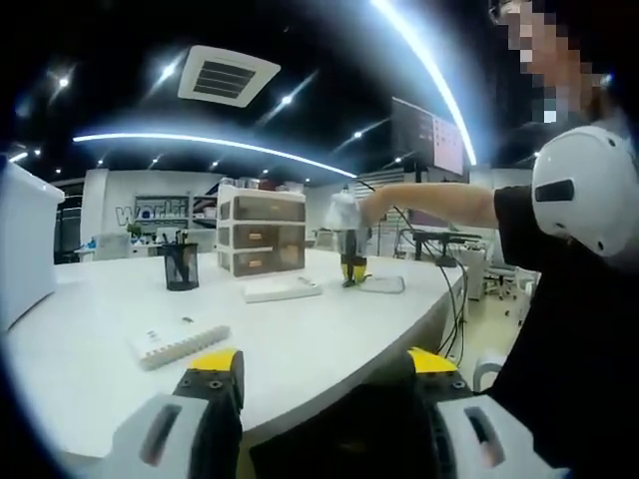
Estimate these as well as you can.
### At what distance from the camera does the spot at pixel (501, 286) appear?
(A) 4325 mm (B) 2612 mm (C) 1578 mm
B

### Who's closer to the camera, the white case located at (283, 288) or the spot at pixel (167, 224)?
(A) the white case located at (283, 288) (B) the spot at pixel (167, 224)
A

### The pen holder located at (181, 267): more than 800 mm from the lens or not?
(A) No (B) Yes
A

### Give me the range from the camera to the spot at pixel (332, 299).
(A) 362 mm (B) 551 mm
A

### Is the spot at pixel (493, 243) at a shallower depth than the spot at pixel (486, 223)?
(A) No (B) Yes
A

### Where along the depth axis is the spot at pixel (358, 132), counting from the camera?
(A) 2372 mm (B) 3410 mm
B

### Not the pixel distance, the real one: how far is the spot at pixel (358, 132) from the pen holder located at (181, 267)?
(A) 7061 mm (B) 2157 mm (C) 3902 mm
C

